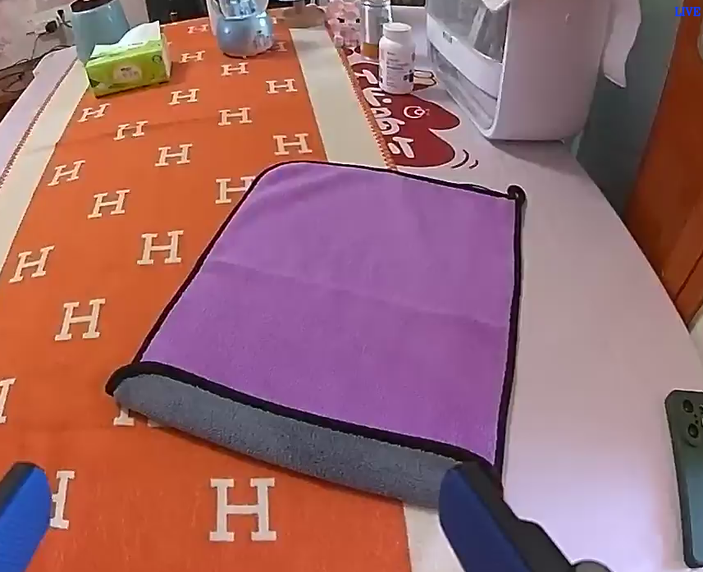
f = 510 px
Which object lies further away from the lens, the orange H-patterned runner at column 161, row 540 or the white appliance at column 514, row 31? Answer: The white appliance.
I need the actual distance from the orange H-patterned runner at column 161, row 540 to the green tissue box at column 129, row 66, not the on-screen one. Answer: 71.8 cm.
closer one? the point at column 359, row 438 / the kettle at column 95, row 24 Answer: The point at column 359, row 438.
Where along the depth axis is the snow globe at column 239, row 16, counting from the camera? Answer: 76.0 cm.
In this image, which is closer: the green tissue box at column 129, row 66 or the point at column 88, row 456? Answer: The point at column 88, row 456.
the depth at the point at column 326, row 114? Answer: 65.6 cm.
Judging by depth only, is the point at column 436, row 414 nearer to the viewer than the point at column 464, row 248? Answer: Yes.
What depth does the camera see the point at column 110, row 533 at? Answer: 28.3 cm.
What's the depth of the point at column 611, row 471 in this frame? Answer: 33.4 cm.
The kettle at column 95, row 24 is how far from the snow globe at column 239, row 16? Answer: 28.3 cm.
